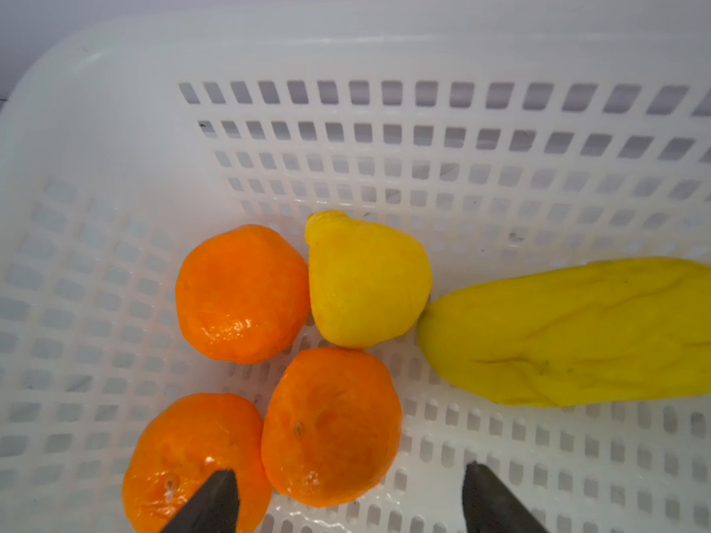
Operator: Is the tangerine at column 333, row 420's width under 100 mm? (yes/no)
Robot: yes
